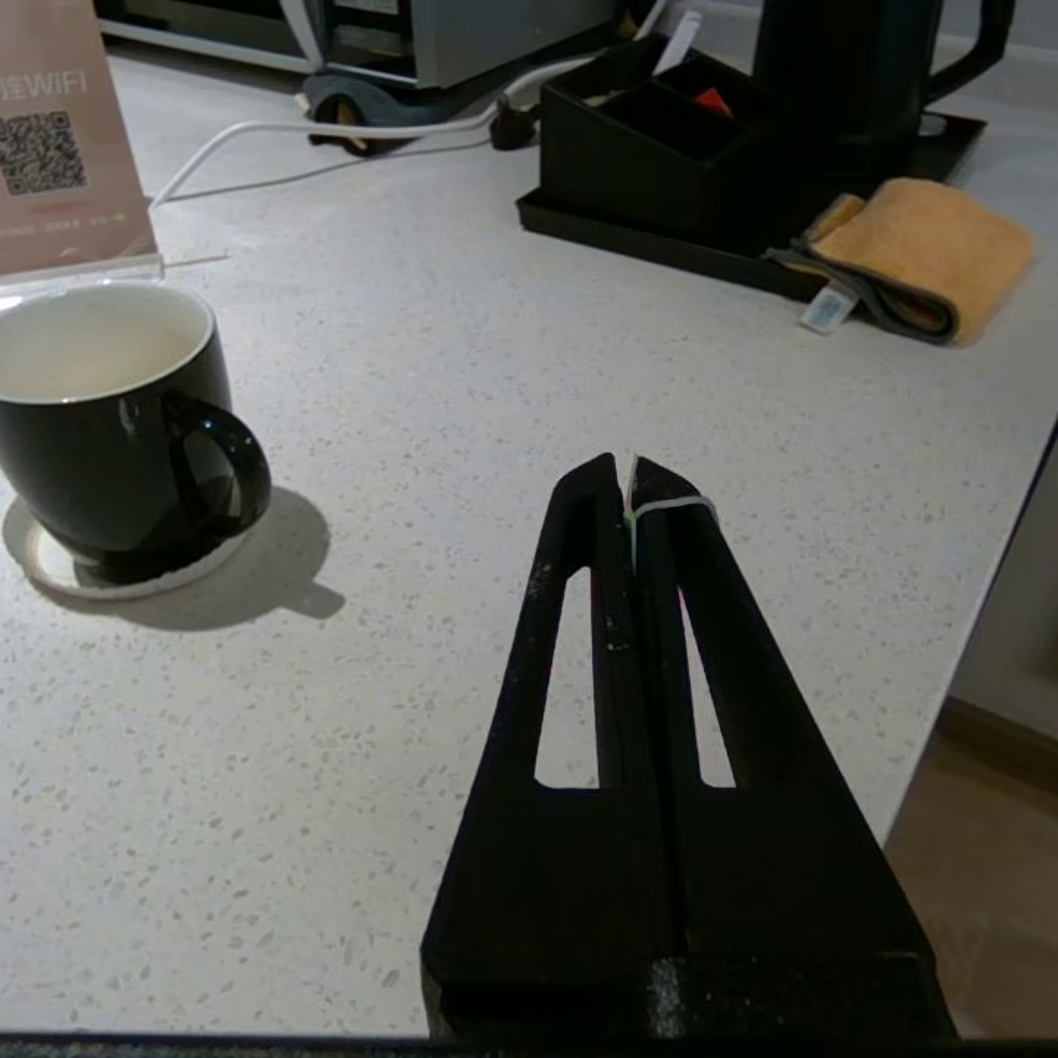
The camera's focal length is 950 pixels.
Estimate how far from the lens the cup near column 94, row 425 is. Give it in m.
It's roughly 0.324 m from the lens.
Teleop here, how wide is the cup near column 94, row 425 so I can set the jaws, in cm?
I'd estimate 8.4 cm.
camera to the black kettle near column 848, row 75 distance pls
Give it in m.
Its depth is about 0.668 m.
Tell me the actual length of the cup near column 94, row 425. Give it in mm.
That's around 123 mm.
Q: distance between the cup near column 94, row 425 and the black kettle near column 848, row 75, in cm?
That's roughly 58.3 cm.
